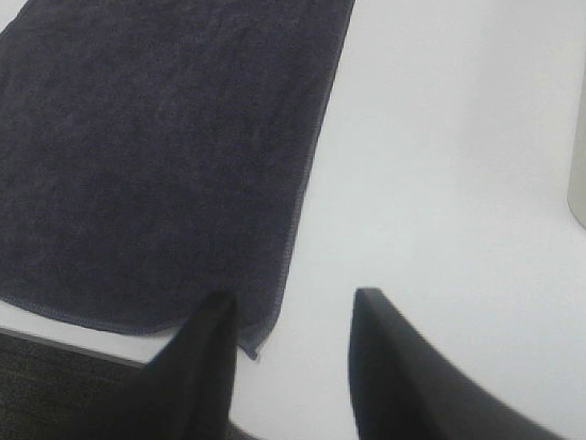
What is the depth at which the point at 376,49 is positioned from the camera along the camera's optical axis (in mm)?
484

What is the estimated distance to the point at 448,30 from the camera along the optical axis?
0.50 metres

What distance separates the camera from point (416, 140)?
1.414 ft

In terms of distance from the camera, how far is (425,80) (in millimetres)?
465

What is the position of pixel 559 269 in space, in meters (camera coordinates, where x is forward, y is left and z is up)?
(0.375, -0.184, -0.034)

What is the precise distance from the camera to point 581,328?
1.160ft

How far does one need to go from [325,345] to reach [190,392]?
0.28m

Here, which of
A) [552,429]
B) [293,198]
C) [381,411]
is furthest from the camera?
[293,198]

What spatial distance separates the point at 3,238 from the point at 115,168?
91 millimetres

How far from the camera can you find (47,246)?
37.9 centimetres

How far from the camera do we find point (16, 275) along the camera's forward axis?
36.8 cm

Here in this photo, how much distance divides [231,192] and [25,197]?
0.500 ft

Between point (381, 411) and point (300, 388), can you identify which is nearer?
point (381, 411)

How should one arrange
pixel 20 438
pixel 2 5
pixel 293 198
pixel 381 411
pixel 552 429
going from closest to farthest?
pixel 381 411
pixel 552 429
pixel 293 198
pixel 2 5
pixel 20 438

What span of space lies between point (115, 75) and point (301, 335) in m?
0.28

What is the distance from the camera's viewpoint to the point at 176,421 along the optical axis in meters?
0.07

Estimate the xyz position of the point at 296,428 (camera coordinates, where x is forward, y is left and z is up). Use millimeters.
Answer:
(322, -2, -122)

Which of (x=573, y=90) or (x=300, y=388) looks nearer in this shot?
(x=300, y=388)

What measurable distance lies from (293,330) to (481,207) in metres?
0.17

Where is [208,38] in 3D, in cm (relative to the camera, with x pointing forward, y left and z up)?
(48.6, 7.8, 16.7)

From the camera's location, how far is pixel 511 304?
0.36 metres

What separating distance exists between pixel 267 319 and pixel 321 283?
4.5 cm

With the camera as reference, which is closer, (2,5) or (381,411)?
(381,411)
